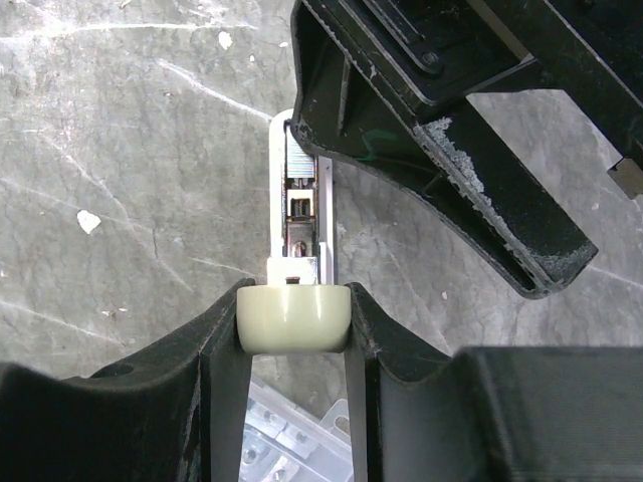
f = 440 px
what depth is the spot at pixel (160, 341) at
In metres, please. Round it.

around 0.09 metres

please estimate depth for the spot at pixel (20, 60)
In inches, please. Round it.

around 7 inches

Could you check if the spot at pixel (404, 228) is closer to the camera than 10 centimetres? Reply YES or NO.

NO

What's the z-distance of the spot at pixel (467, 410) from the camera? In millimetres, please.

around 39 millimetres

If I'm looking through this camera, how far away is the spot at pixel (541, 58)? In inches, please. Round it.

around 4 inches

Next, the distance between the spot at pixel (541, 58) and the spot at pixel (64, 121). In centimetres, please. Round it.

around 19 centimetres

